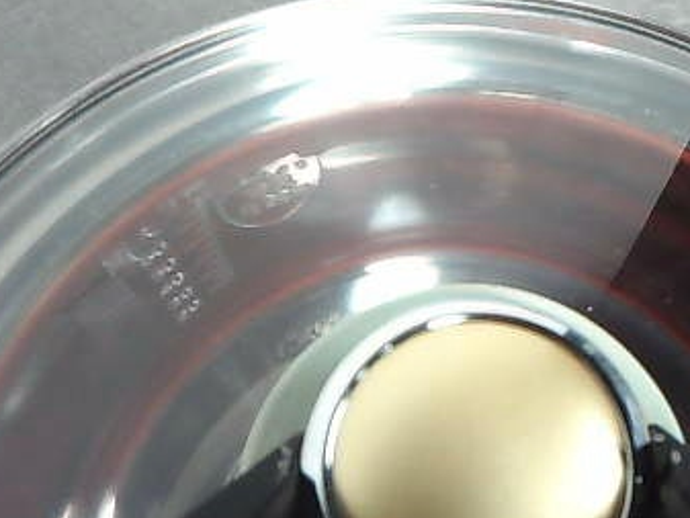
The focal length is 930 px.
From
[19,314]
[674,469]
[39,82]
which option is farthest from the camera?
[39,82]

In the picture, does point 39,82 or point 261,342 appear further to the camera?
point 39,82

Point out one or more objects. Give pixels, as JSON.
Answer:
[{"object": "glass lid", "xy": [422, 293]}]

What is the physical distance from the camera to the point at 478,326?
0.381ft

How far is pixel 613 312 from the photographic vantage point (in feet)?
0.77

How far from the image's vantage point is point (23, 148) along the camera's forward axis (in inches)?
8.23

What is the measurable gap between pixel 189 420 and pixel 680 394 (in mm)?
126

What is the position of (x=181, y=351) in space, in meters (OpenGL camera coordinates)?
(-0.040, -0.023, -0.240)

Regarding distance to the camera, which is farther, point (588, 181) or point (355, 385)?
point (588, 181)

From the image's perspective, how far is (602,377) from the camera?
113mm

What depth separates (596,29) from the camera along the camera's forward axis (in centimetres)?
21.5

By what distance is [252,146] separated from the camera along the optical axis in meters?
0.22

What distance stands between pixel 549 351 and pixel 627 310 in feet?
0.42

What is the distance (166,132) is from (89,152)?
1.7cm

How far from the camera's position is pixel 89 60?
0.39 meters

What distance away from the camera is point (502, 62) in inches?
8.61

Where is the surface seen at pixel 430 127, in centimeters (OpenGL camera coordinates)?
(2.1, 3.2, -22.5)

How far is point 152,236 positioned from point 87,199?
1.8 centimetres
